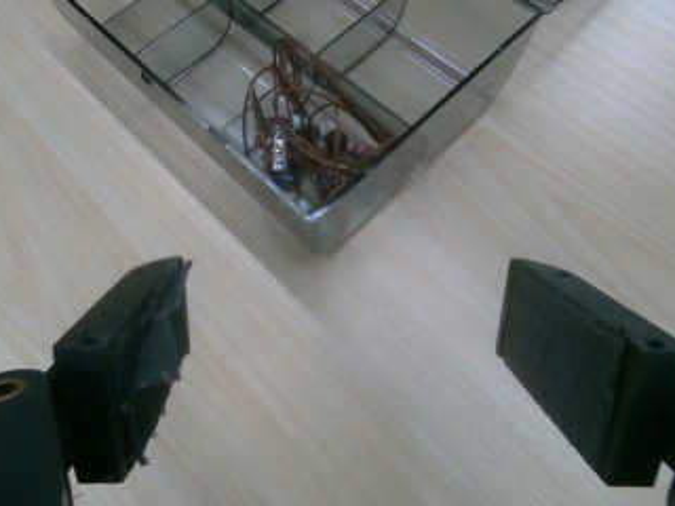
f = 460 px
| closest to lens, the spot at pixel (226,292) or the spot at pixel (425,76) | the spot at pixel (226,292) |
| 3D distance between the spot at pixel (372,348) and the spot at pixel (226,292) | 61 mm |
| depth to the spot at pixel (152,133) | 209 mm |
| the spot at pixel (372,348) depth estimate | 174 mm |
| lens-to-spot at pixel (58,171) distance | 201 mm |
| Euclidean the spot at pixel (58,171)–the spot at pixel (505,273) | 200 mm |
